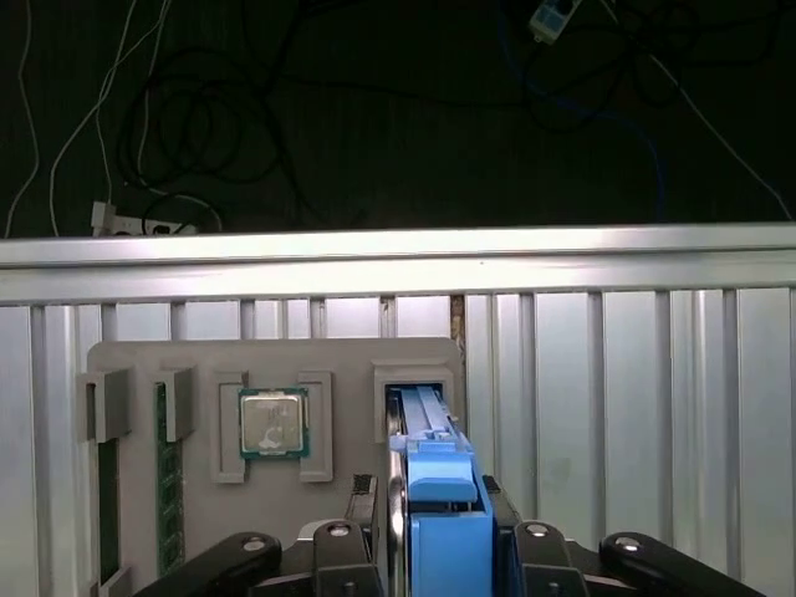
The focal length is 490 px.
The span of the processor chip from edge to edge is 3.4 cm.
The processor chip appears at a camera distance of 25.9 cm.
